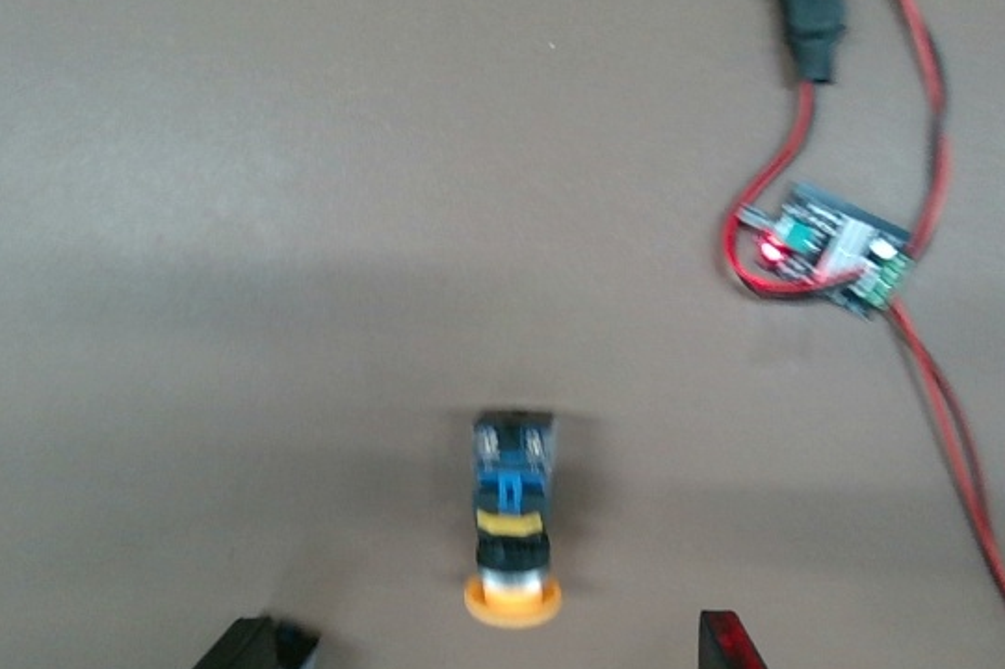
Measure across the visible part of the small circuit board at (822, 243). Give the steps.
Real span ≈ 6.3 cm
Opposite edges: (749, 208), (901, 282)
Span in pixels = √((901 − 749)² + (282 − 208)²) = 169 px
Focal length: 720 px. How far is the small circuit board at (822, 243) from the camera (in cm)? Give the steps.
Distance from the camera = focal length × real span ÷ span in pixels = 720 × 6.3 ÷ 169 = 26.8 cm
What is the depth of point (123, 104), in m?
0.289
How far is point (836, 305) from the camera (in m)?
0.279
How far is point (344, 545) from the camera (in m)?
0.312
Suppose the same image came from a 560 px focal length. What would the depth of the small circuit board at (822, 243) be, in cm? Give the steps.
Distance from the camera = focal length × real span ÷ span in pixels = 560 × 6.3 ÷ 169 = 20.9 cm
